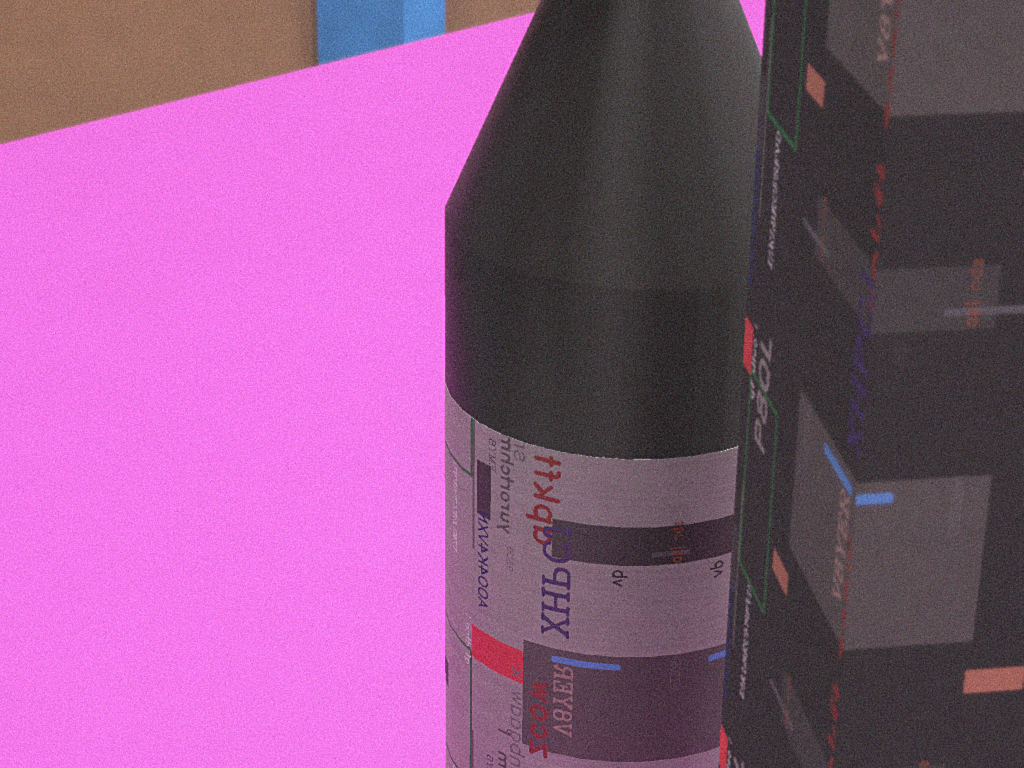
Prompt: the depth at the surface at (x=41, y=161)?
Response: 39.9 inches

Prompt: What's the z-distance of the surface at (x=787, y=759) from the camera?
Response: 12.1 inches

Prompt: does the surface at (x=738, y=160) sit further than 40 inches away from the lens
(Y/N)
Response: N

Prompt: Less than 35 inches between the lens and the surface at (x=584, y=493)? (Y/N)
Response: Y

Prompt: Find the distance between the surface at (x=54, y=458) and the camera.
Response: 29.6 inches

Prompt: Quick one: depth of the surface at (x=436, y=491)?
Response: 28.9 inches

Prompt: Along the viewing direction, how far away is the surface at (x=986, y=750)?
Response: 11.3 inches

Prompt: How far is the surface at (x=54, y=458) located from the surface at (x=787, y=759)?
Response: 19.1 inches

